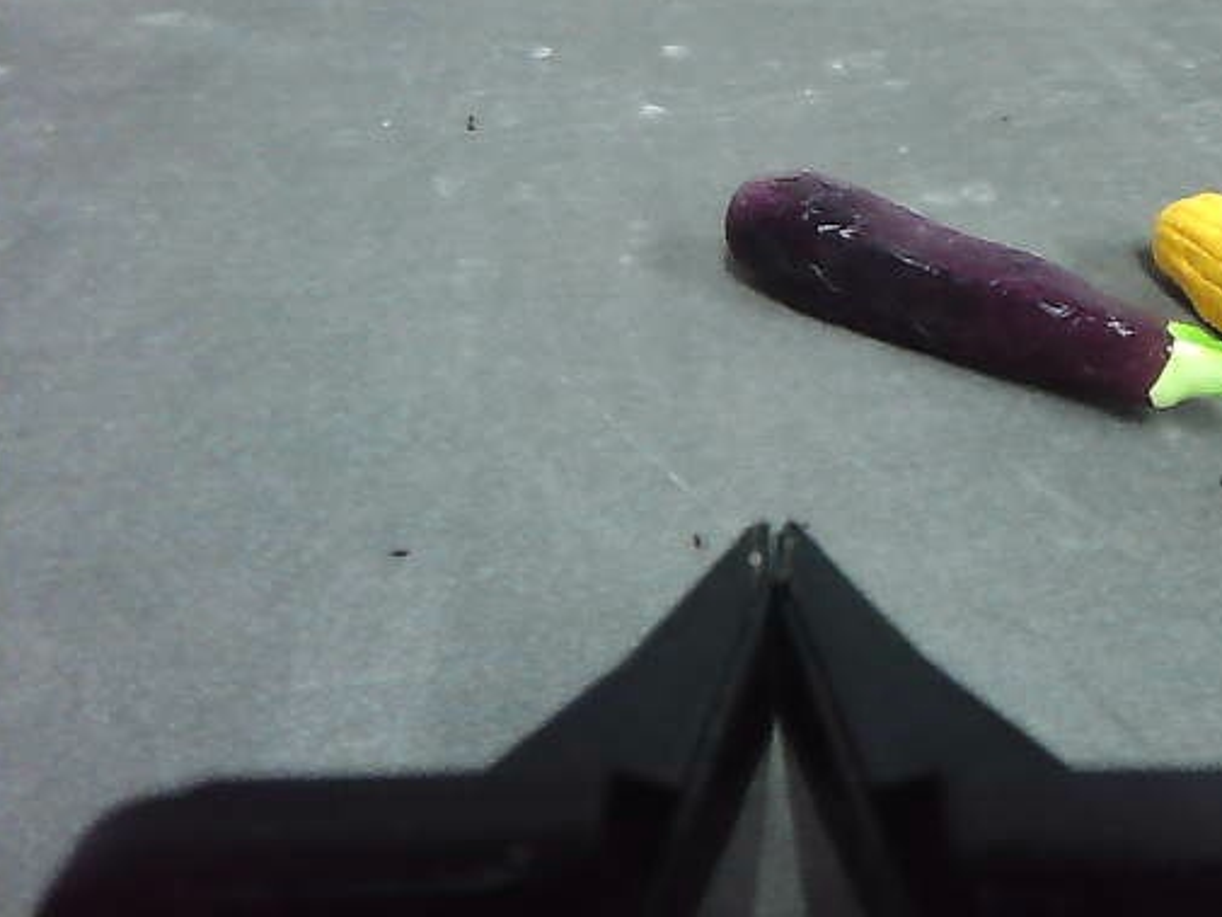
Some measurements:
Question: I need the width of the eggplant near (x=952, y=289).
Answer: 3.9 centimetres

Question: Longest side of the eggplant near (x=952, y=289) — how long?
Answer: 15.9 centimetres

